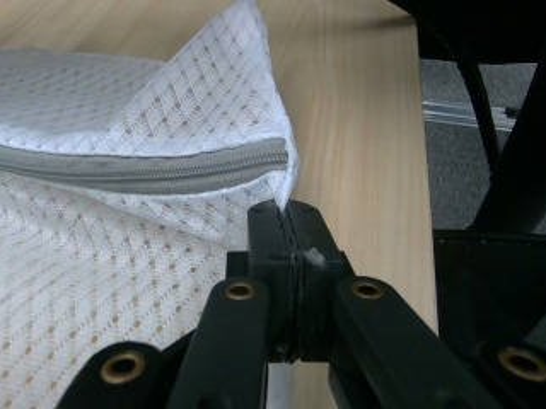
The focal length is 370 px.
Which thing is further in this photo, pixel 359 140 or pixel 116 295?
pixel 359 140

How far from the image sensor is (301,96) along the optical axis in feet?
0.615

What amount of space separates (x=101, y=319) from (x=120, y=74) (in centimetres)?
14.0

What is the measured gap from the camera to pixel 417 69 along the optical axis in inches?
7.94

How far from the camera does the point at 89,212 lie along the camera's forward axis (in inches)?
5.34

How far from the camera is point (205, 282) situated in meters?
0.113

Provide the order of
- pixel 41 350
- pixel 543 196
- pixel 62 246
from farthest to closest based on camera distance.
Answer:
1. pixel 543 196
2. pixel 62 246
3. pixel 41 350

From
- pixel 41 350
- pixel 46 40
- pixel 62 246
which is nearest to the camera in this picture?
pixel 41 350

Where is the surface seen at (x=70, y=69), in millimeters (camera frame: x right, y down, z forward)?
(-109, -73, 193)

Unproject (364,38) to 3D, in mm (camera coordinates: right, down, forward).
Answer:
(53, -97, 218)

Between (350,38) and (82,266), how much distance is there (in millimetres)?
187

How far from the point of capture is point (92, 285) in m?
0.113

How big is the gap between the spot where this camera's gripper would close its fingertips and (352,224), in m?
0.043

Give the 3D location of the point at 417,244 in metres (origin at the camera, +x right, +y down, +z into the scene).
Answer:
(0.054, 0.015, 0.142)

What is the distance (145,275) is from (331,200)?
7.8 cm

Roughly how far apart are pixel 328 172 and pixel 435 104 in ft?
3.490

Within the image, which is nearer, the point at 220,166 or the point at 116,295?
the point at 116,295

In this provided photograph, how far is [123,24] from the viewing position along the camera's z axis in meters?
0.221

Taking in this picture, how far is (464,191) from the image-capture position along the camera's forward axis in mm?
943

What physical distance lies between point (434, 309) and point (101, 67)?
0.640 feet

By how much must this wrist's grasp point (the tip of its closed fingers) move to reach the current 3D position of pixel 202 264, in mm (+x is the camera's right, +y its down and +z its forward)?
(-25, 12, 3)

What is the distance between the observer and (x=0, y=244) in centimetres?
13.2

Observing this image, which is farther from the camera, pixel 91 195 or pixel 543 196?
pixel 543 196

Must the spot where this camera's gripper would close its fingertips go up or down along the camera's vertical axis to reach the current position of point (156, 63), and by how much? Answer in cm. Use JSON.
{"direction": "up", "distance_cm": 8.3}

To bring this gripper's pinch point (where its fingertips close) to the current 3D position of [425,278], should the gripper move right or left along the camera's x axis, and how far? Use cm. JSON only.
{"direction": "right", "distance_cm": 5.1}

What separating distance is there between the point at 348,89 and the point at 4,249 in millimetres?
169

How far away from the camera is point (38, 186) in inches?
5.65
